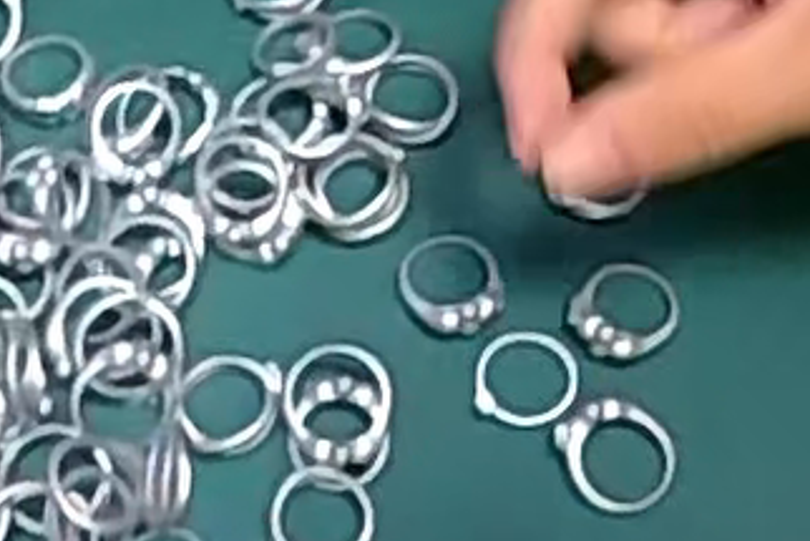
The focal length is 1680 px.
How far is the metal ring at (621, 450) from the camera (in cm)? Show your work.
Edges: (551, 447), (677, 448)
True size ≈ 2.5 cm
Size in the image = √((677 − 551)² + (448 − 447)²) = 126 px
Distance from the camera = focal length × true size ÷ size in the image = 1680 × 2.5 ÷ 126 = 33.3 cm
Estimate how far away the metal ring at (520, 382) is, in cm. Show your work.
Edges: (473, 381), (580, 381)
True size ≈ 2.1 cm
Size in the image = 580 − 473 = 107 px
Distance from the camera = focal length × true size ÷ size in the image = 1680 × 2.1 ÷ 107 = 33.0 cm
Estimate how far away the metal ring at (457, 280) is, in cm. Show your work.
Edges: (397, 286), (504, 286)
True size ≈ 2.2 cm
Size in the image = 504 − 397 = 107 px
Distance from the camera = focal length × true size ÷ size in the image = 1680 × 2.2 ÷ 107 = 34.5 cm
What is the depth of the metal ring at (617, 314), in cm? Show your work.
Edges: (566, 314), (680, 314)
True size ≈ 2.3 cm
Size in the image = 680 − 566 = 114 px
Distance from the camera = focal length × true size ÷ size in the image = 1680 × 2.3 ÷ 114 = 33.9 cm
